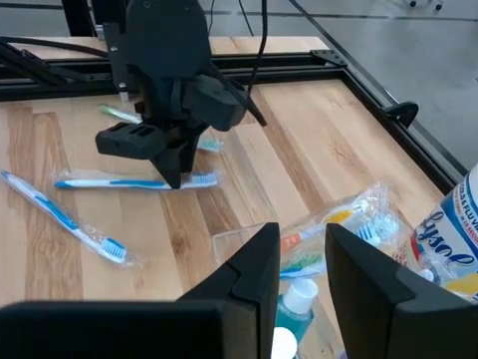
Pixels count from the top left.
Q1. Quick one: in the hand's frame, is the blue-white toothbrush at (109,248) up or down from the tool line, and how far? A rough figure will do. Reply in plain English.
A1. For the arm to point straight at the blue-white toothbrush at (109,248), its up/down shift in the gripper frame is 12 cm down.

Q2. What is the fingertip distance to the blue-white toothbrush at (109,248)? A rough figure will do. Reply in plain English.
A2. The straight-line distance between the gripper tips and the blue-white toothbrush at (109,248) is 28 cm.

